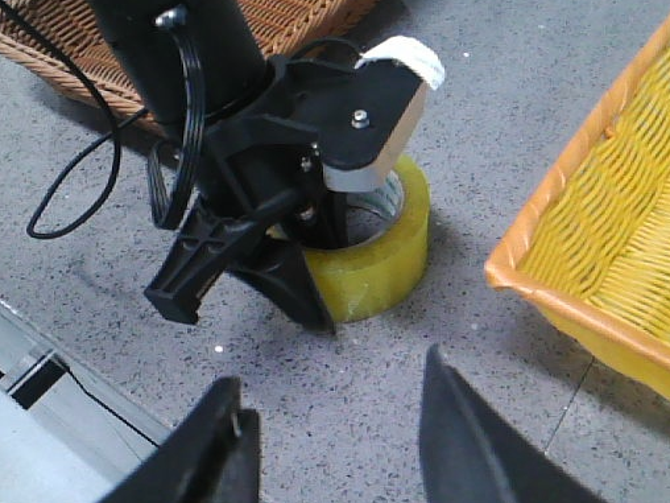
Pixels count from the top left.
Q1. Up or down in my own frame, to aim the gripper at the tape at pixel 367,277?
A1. down

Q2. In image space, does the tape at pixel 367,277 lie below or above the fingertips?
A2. above

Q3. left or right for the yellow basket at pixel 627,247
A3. right

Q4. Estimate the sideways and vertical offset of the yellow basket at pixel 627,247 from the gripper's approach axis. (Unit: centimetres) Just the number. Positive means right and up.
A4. [17.0, -6.4]

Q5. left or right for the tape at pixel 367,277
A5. right

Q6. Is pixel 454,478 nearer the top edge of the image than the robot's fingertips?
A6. no

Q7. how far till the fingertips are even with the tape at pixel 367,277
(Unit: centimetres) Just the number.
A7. 22.3

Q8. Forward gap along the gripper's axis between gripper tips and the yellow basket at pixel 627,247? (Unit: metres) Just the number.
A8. 0.254

